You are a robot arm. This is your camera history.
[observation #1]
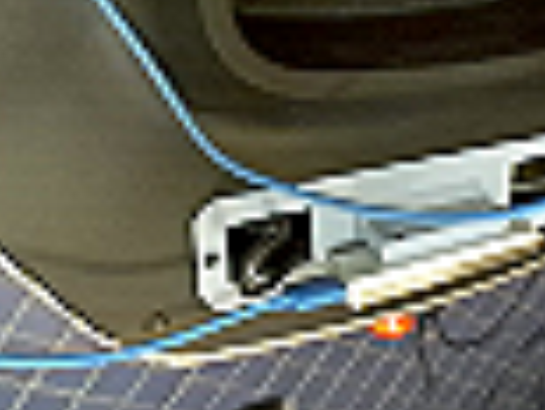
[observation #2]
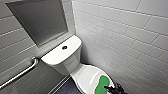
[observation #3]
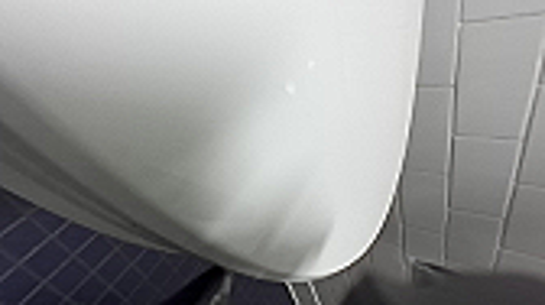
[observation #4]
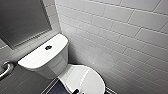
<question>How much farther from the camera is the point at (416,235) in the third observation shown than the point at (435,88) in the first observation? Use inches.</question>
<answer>12.4</answer>
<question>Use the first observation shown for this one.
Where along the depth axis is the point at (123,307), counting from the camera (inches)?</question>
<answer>10.9</answer>
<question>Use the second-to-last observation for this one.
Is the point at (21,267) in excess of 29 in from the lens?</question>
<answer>no</answer>
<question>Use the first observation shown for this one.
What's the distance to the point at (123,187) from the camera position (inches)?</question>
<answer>10.2</answer>
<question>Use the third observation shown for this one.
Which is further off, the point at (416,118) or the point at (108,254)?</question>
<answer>point at (108,254)</answer>
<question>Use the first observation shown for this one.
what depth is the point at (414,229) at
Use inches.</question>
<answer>11.4</answer>
